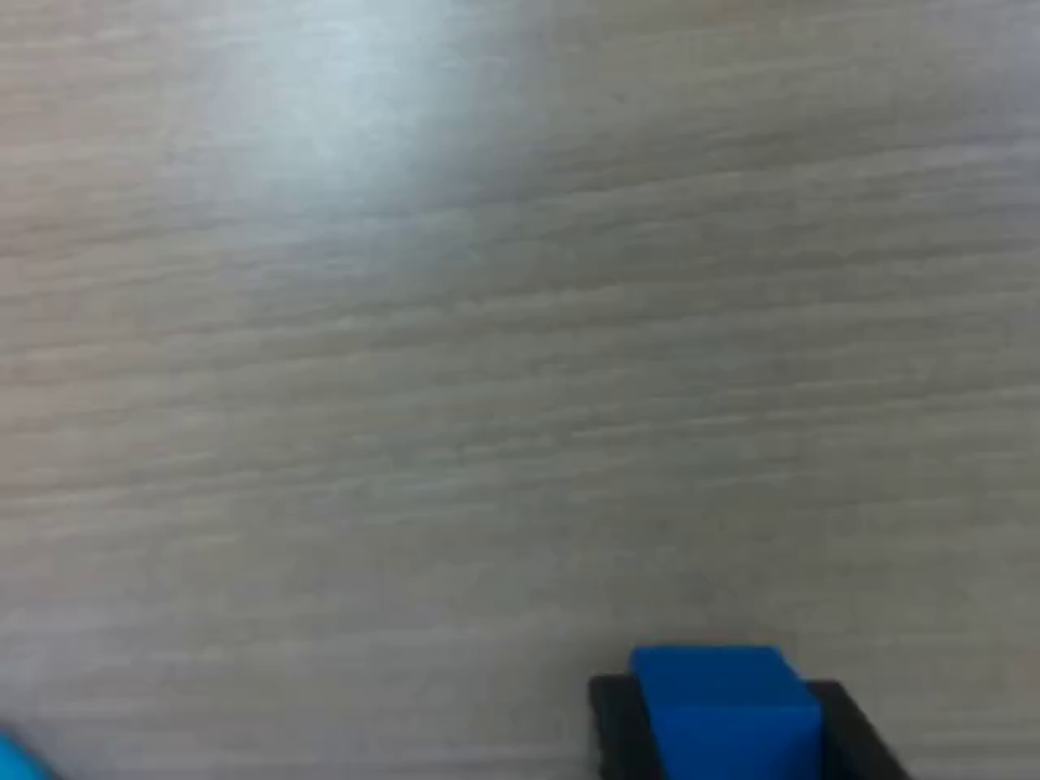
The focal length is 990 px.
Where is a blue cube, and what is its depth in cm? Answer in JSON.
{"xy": [735, 715], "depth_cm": 15.6}
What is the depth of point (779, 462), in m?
0.18
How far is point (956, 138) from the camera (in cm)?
16.7
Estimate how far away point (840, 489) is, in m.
0.18
